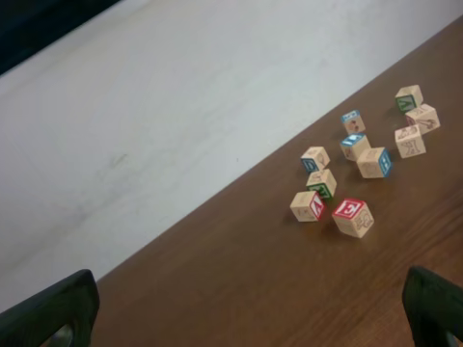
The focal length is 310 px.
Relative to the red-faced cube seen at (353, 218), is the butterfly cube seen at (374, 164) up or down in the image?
Up.
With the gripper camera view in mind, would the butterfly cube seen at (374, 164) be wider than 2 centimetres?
Yes.
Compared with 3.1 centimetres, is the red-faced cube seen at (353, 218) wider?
Yes.
